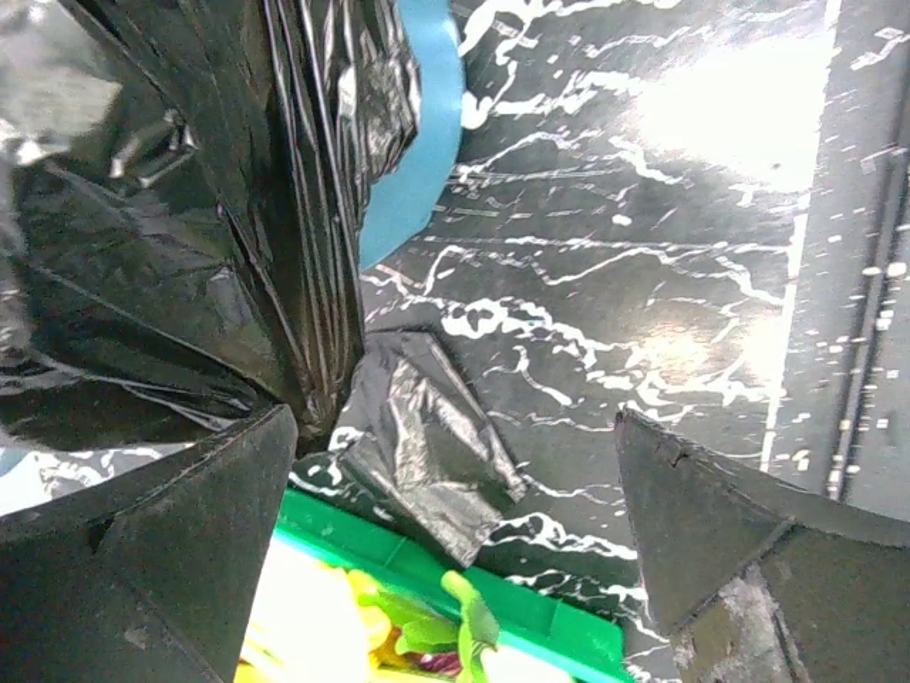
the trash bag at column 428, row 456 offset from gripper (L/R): left: 19 mm
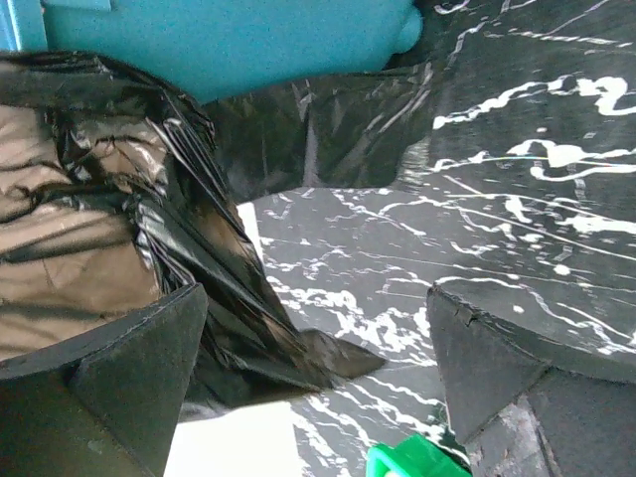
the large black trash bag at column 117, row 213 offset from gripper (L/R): left: 103 mm
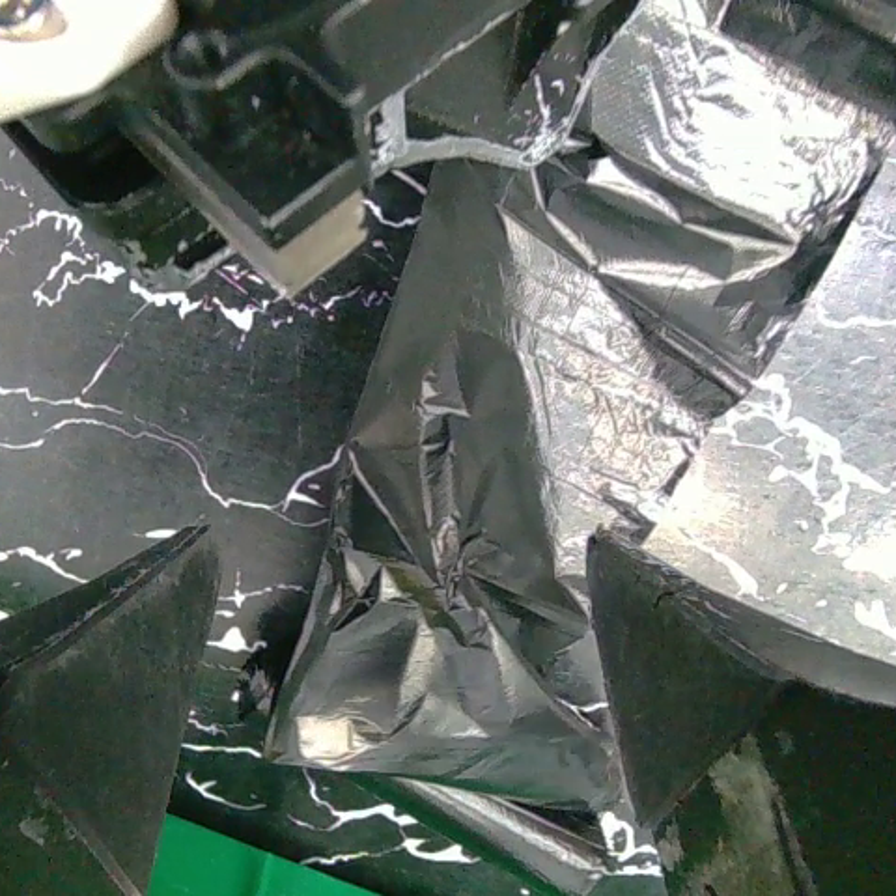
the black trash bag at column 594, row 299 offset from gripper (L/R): right: 48 mm
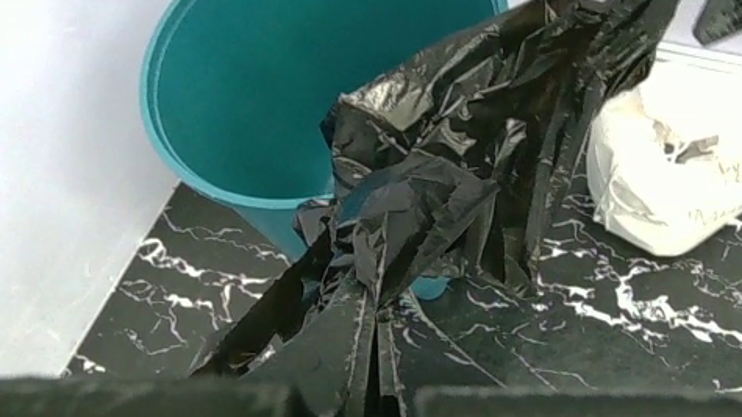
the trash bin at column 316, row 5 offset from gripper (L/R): left: 57 mm
